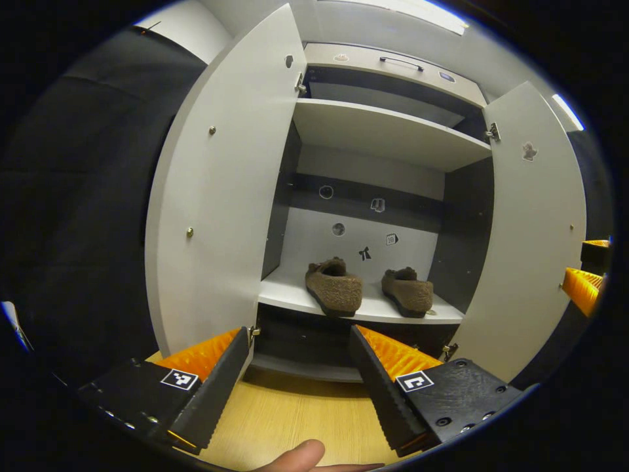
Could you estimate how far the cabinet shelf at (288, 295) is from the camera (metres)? ~0.398 metres
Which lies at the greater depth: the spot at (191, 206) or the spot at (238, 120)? the spot at (238, 120)
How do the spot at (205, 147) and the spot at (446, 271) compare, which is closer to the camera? the spot at (205, 147)
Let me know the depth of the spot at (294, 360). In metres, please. ~0.501 metres
